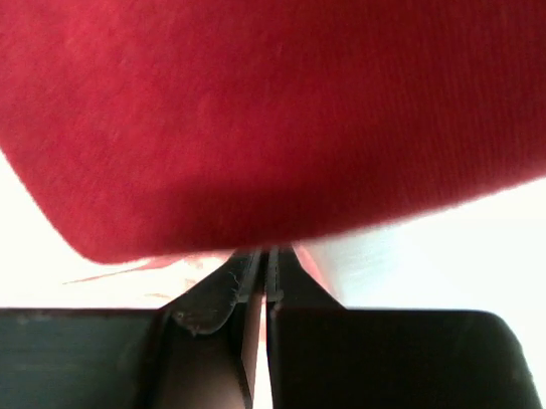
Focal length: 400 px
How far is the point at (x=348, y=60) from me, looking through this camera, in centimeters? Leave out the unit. 6.2
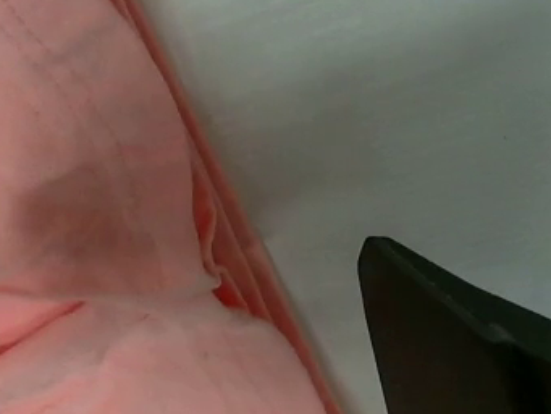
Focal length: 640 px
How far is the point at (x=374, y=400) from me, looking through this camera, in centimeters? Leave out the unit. 21.8
